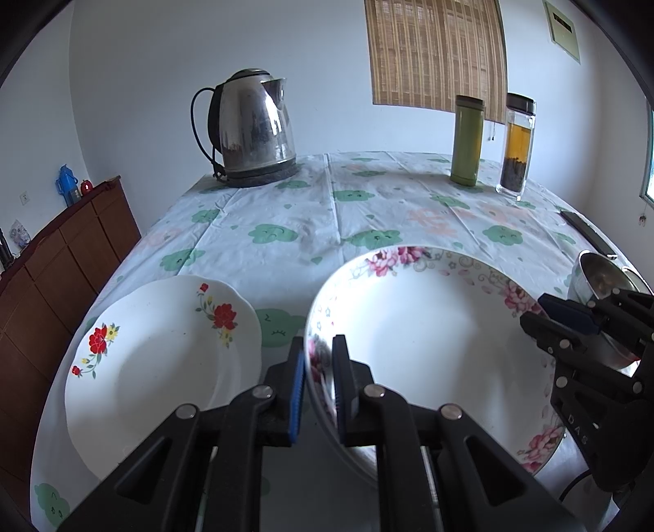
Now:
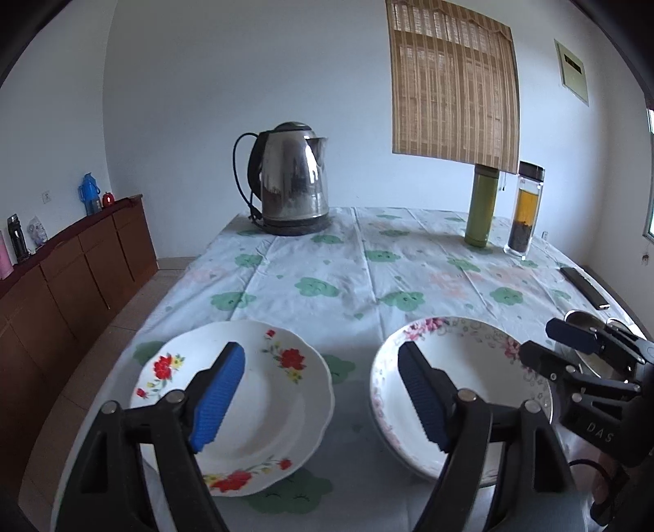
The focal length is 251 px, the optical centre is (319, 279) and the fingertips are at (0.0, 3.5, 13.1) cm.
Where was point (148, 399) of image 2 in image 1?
[82, 377]
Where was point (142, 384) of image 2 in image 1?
[78, 360]
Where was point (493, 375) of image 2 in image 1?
[493, 328]
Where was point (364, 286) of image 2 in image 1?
[328, 227]
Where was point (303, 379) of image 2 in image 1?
[233, 340]
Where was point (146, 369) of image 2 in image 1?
[82, 344]
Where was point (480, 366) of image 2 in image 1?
[475, 315]
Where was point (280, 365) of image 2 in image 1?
[213, 325]
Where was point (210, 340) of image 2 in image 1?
[143, 303]
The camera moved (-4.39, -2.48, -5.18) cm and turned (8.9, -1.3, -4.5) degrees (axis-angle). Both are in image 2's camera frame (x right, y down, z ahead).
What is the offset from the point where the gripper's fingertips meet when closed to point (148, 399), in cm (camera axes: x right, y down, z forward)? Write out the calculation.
Match in image 1: (82, 377)
Lens distortion: too large to triangulate
Depth by eye ≈ 16.4 cm
Right of the camera ≈ -15.2 cm
Down from the camera ≈ 10.6 cm
Offset = (right, down, depth) − fingertips = (-15.2, 10.6, 16.4) − (0.0, 3.5, 13.1) = (-15.2, 7.1, 3.3) cm
Between the fingers? no
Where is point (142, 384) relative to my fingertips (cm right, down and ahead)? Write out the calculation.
Match in image 1: (78, 360)
Lens distortion: too large to triangulate
Depth by eye ≈ 17.2 cm
Right of the camera ≈ -16.2 cm
Down from the camera ≈ 9.5 cm
Offset = (right, down, depth) − fingertips = (-16.2, 9.5, 17.2) − (0.0, 3.5, 13.1) = (-16.2, 6.0, 4.1) cm
Between the fingers? no
